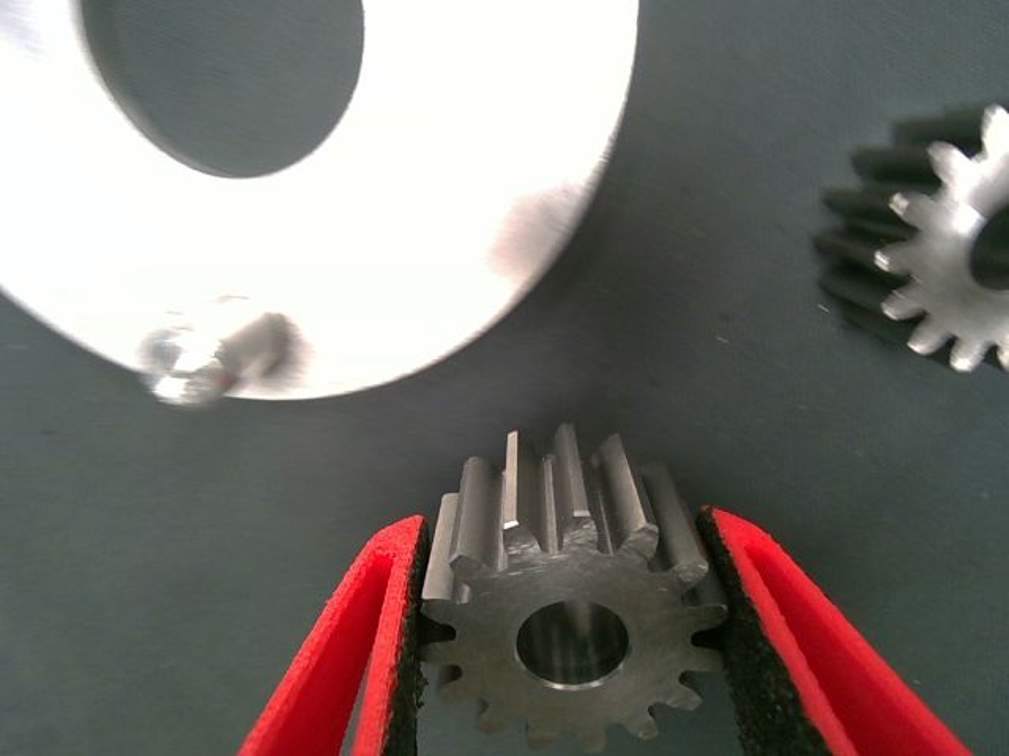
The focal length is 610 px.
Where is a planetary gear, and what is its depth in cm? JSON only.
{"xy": [569, 586], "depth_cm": 7.8}
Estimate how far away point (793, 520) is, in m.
0.138
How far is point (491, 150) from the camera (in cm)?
10.7
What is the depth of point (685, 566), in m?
0.078
